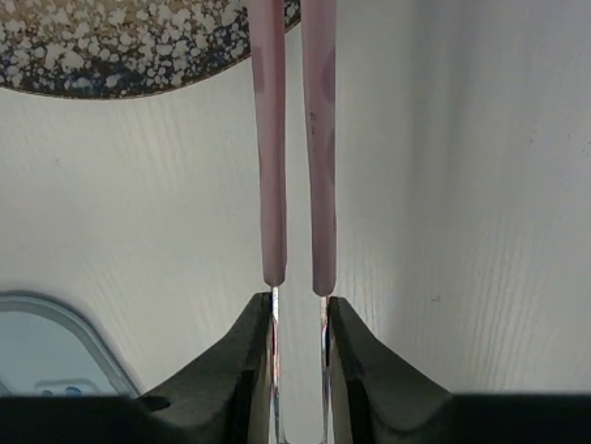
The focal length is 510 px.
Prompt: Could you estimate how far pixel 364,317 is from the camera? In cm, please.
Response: 30.1 centimetres.

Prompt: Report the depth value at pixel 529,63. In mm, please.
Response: 200 millimetres.

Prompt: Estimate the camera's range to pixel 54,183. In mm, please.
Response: 256 millimetres.

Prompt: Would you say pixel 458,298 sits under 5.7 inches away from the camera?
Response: No.

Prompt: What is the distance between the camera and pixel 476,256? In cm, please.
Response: 26.4 centimetres.

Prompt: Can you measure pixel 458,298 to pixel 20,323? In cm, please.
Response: 26.8 centimetres.

